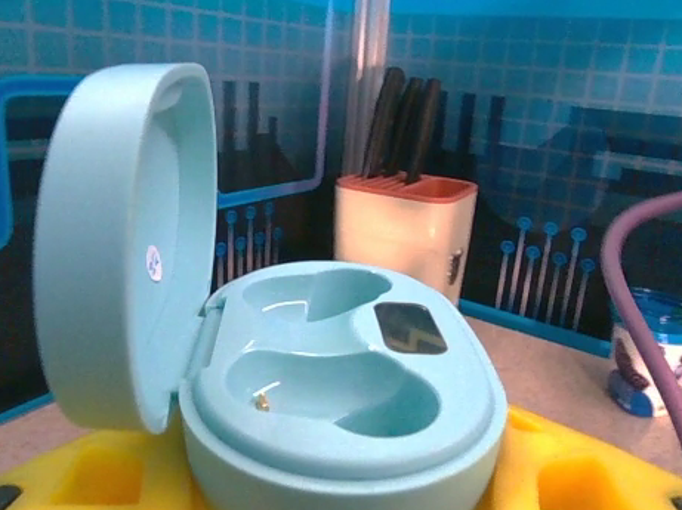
Query: Can you tell me which is farther away, the spot at (277,274) or the pale teal charging case at (349,459)?
Result: the spot at (277,274)
Query: Can you tell me which is farther away, the spot at (176,419) or the spot at (122,53)?
Result: the spot at (122,53)
Query: Can you tell me which is farther away, the spot at (258,95) or the spot at (176,25)?
Result: the spot at (258,95)
Query: Can you tell me which is farther away, the spot at (586,396) or the spot at (443,343)?
Result: the spot at (586,396)
Query: How far do you reckon the pale teal charging case at (349,459) is from the spot at (277,274)?
Result: 4.8 centimetres
Query: Measure the straight-line distance from the spot at (122,53) to the spot at (586,396).
Result: 59.7 centimetres
